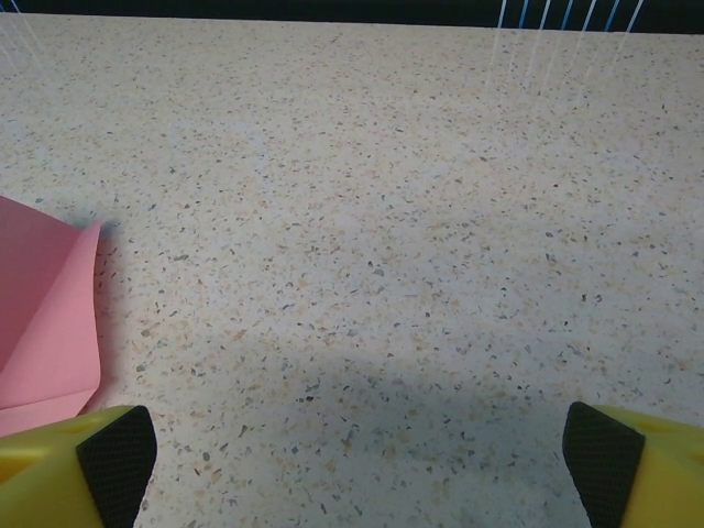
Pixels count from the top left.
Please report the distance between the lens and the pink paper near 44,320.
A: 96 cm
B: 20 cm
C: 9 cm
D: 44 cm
B

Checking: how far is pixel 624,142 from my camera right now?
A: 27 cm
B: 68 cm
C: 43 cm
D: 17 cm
A

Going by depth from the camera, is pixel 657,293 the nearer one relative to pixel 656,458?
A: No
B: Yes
A

